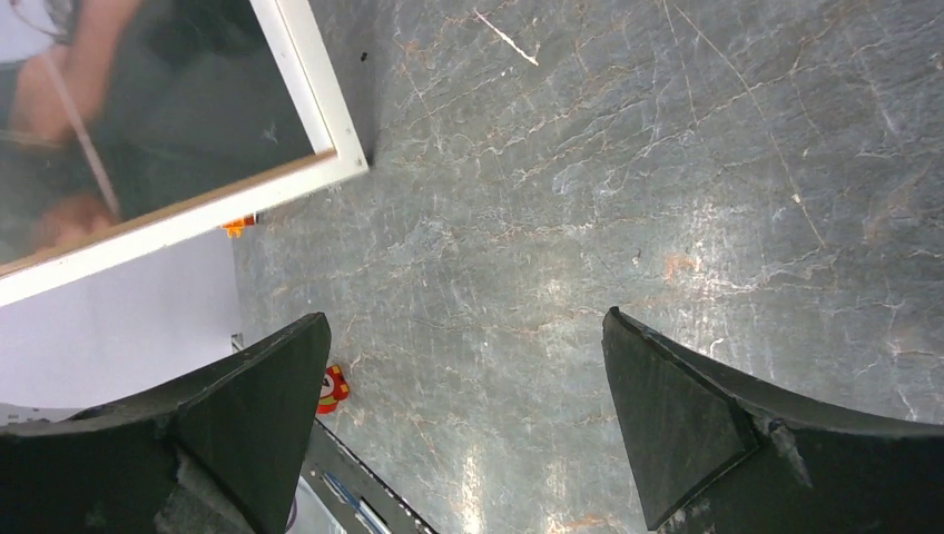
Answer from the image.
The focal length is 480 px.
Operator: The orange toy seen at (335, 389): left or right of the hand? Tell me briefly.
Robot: The answer is left.
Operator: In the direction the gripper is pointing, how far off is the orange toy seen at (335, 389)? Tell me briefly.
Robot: Approx. 14.7 cm.
